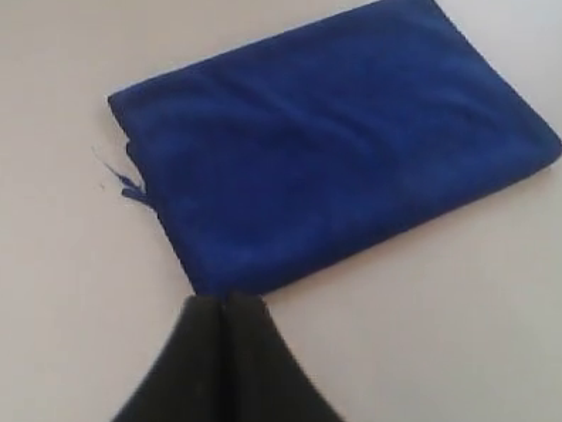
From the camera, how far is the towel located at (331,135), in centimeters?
51.5 centimeters

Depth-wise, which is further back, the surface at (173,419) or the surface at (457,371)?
The surface at (457,371)

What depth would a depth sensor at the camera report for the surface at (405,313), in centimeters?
46.9 centimeters

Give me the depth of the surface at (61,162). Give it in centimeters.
48.7 centimeters

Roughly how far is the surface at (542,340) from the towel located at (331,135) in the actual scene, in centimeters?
19.1 centimeters

